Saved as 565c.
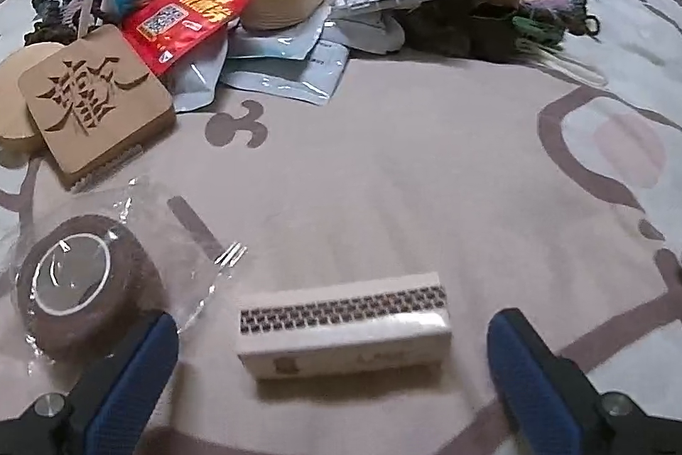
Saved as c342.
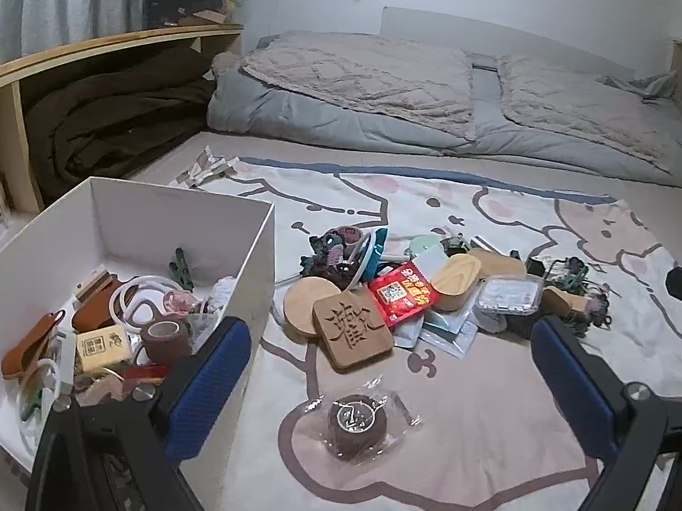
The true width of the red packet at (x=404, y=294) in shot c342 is 6.3 centimeters.
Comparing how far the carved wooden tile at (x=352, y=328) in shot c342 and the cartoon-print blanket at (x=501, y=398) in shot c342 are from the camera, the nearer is the cartoon-print blanket.
